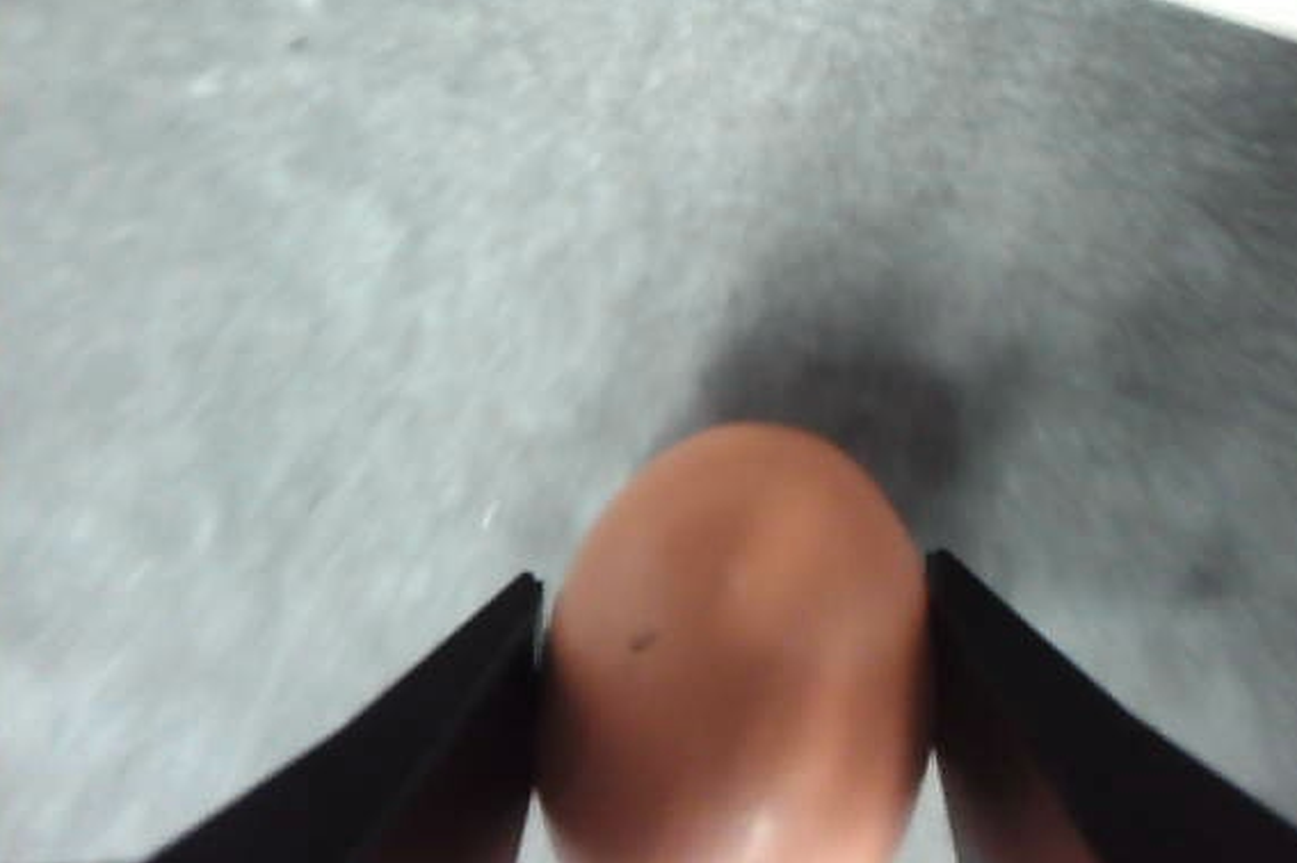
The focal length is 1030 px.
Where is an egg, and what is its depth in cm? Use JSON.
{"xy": [734, 736], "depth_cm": 8.9}
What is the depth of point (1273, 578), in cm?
12.9
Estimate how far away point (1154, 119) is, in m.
0.129
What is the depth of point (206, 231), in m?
0.153
